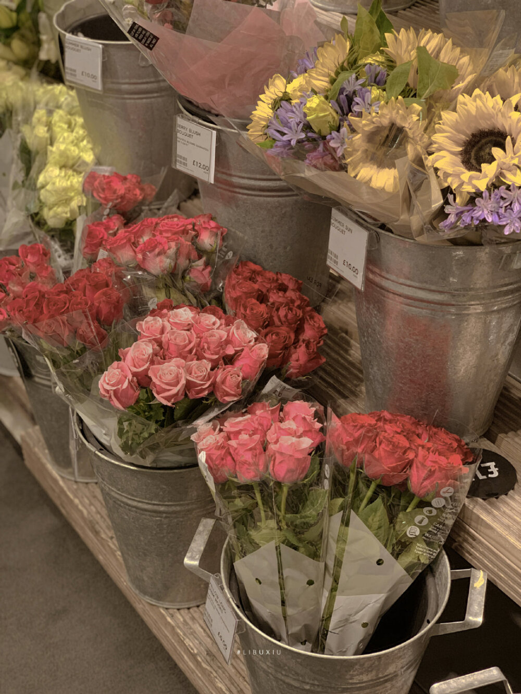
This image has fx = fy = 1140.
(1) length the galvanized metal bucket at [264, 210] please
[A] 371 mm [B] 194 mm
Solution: A
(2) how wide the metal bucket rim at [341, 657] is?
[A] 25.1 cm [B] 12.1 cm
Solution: A
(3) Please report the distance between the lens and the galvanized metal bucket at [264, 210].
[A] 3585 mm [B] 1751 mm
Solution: B
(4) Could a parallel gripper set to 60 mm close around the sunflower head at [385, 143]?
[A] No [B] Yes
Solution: A
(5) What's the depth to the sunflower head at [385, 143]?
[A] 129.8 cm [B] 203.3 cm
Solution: A
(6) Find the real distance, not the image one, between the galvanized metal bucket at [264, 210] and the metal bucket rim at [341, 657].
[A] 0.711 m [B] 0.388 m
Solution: A
